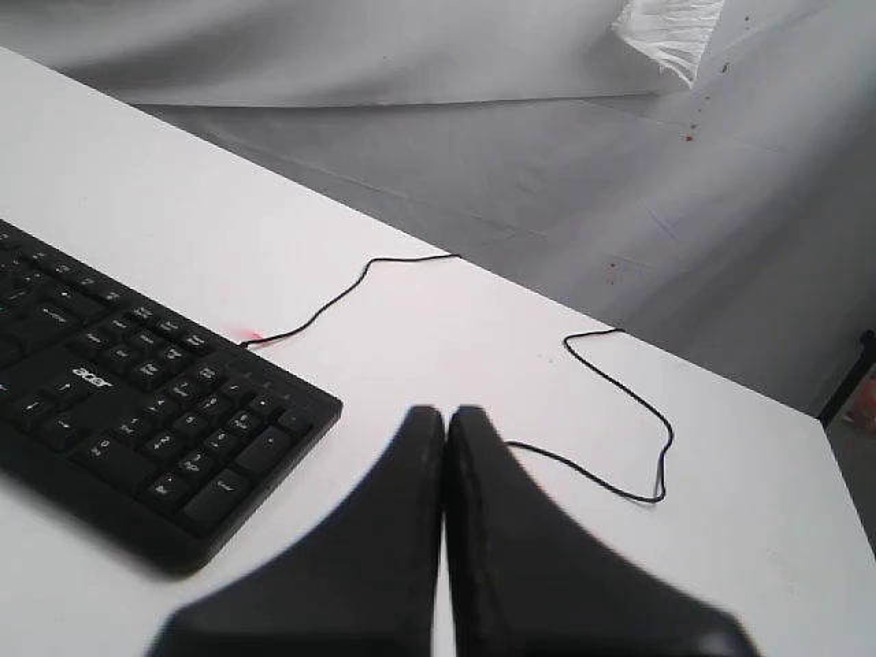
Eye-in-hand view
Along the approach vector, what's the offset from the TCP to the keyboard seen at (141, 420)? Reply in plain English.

Ignoring sideways offset, the keyboard seen at (141, 420) is ahead of the fingertips along the gripper's pointing direction by 19.8 cm.

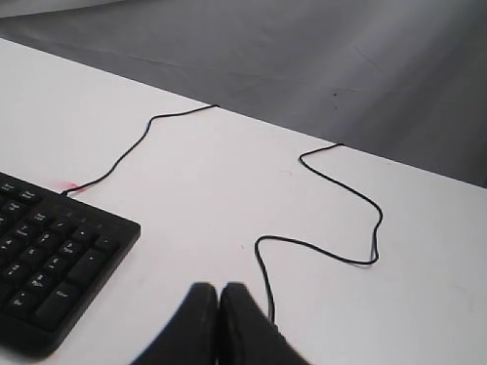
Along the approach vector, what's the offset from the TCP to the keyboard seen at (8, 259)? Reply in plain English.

Ignoring sideways offset, the keyboard seen at (8, 259) is ahead of the fingertips along the gripper's pointing direction by 20.8 cm.

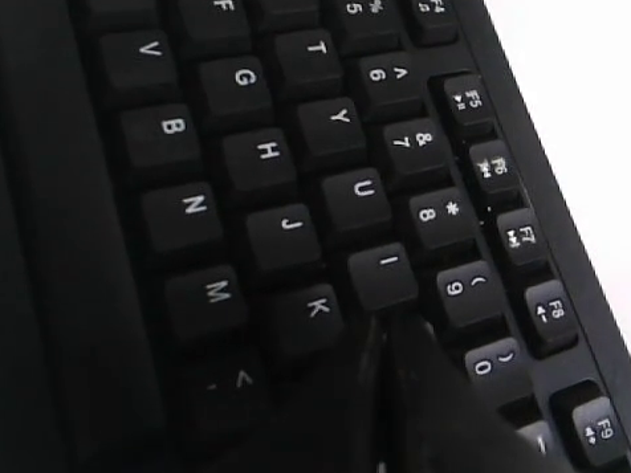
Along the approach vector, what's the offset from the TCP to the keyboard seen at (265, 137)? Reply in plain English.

Ignoring sideways offset, the keyboard seen at (265, 137) is ahead of the fingertips along the gripper's pointing direction by 4.6 cm.

